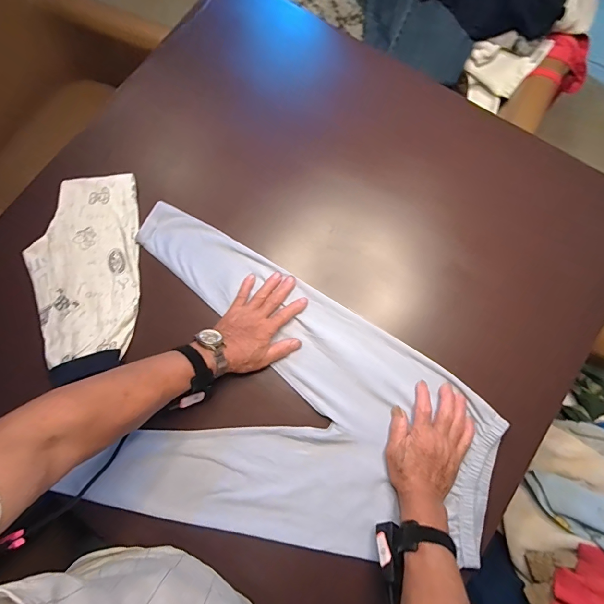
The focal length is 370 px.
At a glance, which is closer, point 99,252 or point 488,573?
point 99,252

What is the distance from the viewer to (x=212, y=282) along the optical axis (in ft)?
2.062

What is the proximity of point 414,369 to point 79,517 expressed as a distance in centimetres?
61.7

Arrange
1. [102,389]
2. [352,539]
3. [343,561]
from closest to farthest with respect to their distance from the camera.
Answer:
[102,389], [352,539], [343,561]

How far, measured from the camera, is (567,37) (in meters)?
0.935

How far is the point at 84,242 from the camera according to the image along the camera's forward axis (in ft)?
2.123

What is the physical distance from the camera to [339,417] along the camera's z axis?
0.578 m

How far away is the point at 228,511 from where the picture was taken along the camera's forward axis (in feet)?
1.800

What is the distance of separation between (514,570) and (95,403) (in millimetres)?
849

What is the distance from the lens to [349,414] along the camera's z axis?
0.577 meters

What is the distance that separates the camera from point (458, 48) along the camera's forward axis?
0.908m

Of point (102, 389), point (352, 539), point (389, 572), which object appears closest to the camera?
point (102, 389)

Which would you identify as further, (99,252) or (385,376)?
(99,252)

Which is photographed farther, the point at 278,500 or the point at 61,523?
the point at 61,523

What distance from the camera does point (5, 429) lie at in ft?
1.099

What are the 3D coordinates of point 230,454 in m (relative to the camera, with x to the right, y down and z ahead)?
(-0.110, 0.235, 0.567)

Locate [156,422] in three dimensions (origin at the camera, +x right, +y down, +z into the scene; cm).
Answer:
(-23.0, 19.1, 58.2)

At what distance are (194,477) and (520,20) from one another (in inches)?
46.65

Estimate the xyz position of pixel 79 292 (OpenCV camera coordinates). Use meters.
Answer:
(-0.375, -0.016, 0.620)

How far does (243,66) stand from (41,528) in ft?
3.152

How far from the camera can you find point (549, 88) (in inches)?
34.58

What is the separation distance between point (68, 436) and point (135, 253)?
34.9 cm
